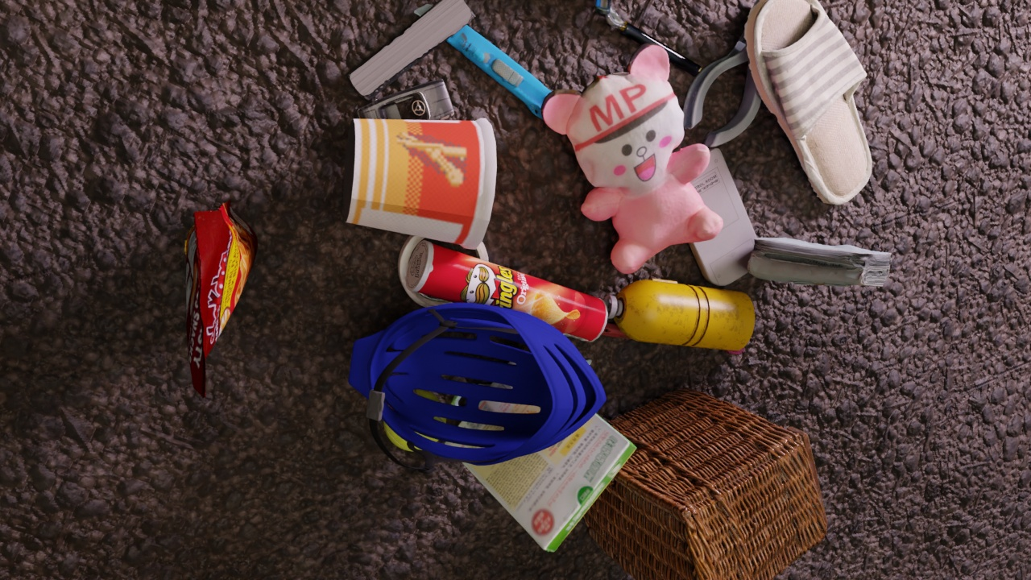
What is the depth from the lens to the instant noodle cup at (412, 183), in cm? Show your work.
Edges: (350, 183), (496, 183)
Actual size parallel to the image plane ≈ 13.6 cm
Apparent size = 496 - 350 = 146 px
Focal length ≈ 740 px
Distance from the camera = focal length · actual size / apparent size = 740 · 13.6 / 146 = 68.9 cm
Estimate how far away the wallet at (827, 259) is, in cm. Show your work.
Edges: (749, 256), (889, 271)
Actual size parallel to the image plane ≈ 15.5 cm
Apparent size = √((889 - 749)² + (271 - 256)²) = 141 px
Distance from the camera = focal length · actual size / apparent size = 740 · 15.5 / 141 = 81.3 cm
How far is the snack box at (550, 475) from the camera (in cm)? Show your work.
Edges: (506, 510), (603, 418)
Actual size parallel to the image plane ≈ 13.7 cm
Apparent size = √((603 - 506)² + (510 - 418)²) = 134 px
Distance from the camera = focal length · actual size / apparent size = 740 · 13.7 / 134 = 75.7 cm
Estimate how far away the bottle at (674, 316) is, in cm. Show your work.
Edges: (617, 304), (755, 319)
Actual size parallel to the image plane ≈ 15.6 cm
Apparent size = √((755 - 617)² + (319 - 304)²) = 139 px
Distance from the camera = focal length · actual size / apparent size = 740 · 15.6 / 139 = 83.1 cm
